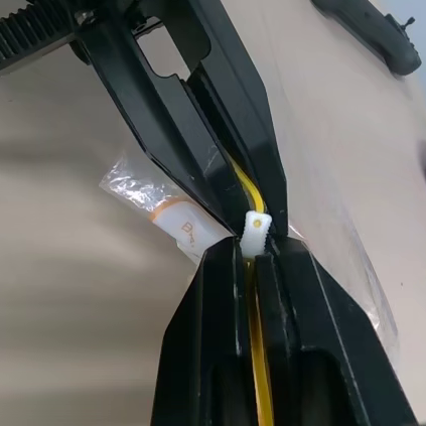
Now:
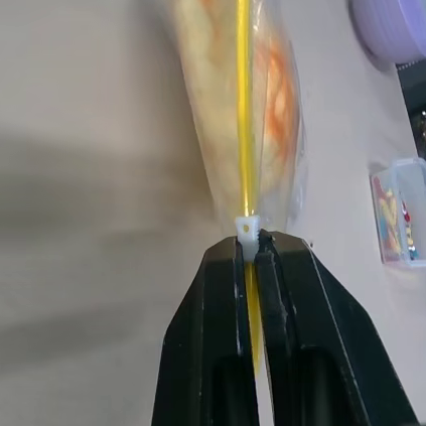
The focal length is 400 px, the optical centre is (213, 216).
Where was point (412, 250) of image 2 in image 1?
out of view
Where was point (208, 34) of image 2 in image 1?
hidden
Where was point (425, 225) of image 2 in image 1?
out of view
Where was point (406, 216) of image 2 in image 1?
out of view
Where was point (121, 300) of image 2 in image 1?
out of view
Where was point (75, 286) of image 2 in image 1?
out of view
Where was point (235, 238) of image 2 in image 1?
on the gripper
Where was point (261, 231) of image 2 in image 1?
on the gripper
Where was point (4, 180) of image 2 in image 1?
out of view
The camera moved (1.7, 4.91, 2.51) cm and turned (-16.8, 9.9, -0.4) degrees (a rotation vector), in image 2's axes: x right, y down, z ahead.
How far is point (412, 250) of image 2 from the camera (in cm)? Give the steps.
Same point in image 1: out of view, so can't triangulate
Estimated depth ≈ 39.7 cm
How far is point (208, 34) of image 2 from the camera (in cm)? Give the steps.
Same point in image 1: hidden, so can't triangulate
Estimated depth ≈ 11.3 cm
